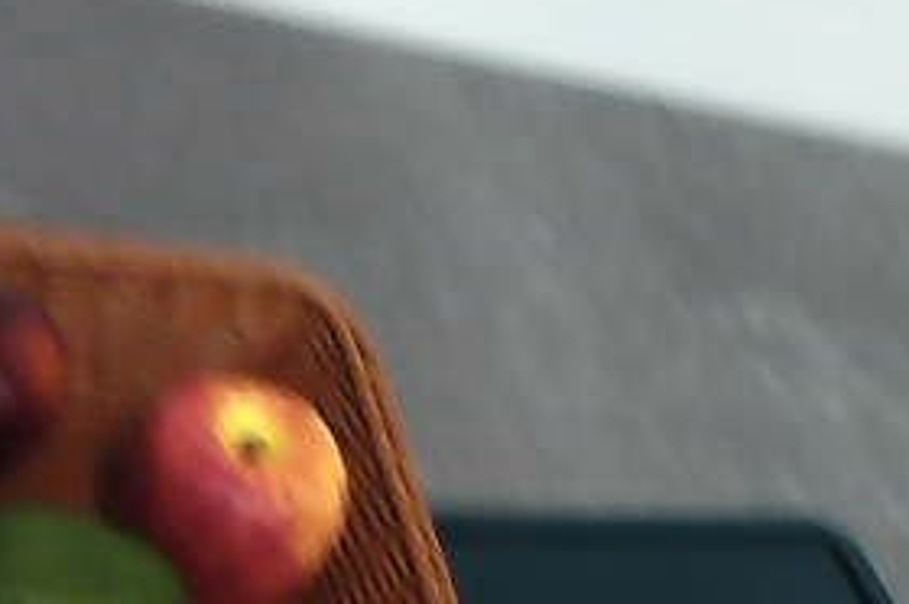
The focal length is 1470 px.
Query: If the left half of the photo were blacked out, could you still see the red-yellow apple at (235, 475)?
Result: no
Query: Imagine arms parked at each side of the frame. Which arm, right or left, would need to stretch more to reach the red-yellow apple?
Result: right
